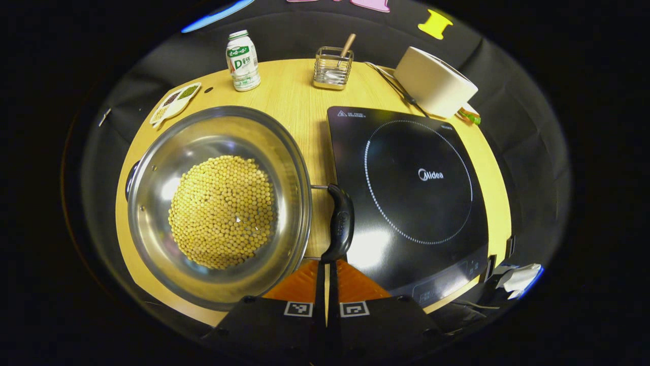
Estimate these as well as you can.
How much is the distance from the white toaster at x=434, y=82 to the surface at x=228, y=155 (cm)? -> 43.5
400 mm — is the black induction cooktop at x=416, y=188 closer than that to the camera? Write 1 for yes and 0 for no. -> 1
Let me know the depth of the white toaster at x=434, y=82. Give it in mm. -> 219
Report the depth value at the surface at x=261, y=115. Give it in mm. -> 172
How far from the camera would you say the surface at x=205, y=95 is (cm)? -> 28.2
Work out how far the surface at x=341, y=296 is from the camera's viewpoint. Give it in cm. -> 7.5
